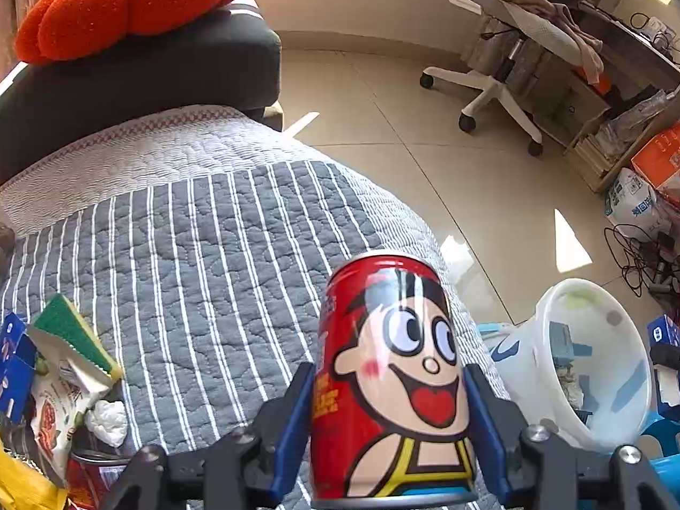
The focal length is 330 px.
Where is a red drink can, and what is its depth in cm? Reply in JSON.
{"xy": [395, 381], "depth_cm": 9.1}
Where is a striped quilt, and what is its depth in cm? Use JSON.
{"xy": [214, 251], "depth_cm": 25.5}
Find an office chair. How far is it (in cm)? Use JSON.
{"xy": [499, 74], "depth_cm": 106.4}
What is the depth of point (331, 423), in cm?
8.9
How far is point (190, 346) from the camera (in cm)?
21.3
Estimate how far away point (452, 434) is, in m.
0.087
